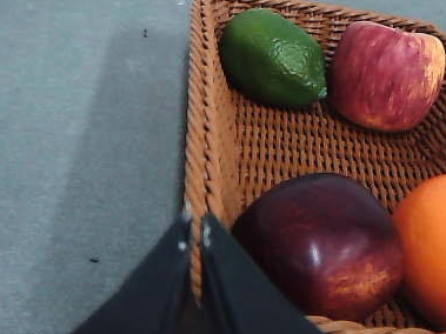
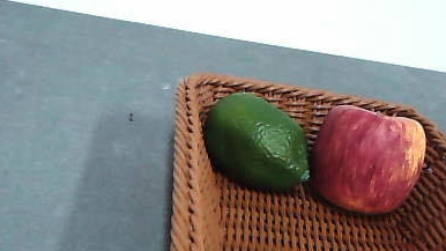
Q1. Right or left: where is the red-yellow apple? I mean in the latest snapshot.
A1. right

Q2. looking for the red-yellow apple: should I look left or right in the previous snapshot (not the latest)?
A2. right

